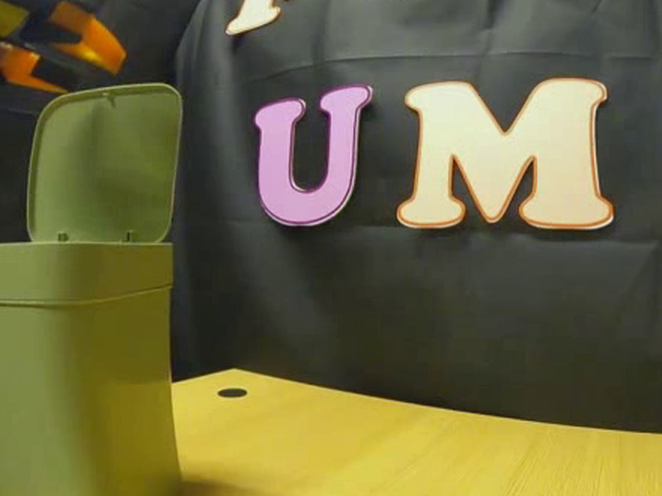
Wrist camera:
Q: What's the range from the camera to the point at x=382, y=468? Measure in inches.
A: 19.5 inches
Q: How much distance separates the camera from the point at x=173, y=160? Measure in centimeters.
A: 46.8 centimeters
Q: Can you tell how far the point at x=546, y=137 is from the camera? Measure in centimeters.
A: 70.1 centimeters
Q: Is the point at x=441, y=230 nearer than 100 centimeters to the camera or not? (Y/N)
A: Y
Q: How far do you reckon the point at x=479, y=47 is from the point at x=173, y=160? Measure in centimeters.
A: 58.9 centimeters
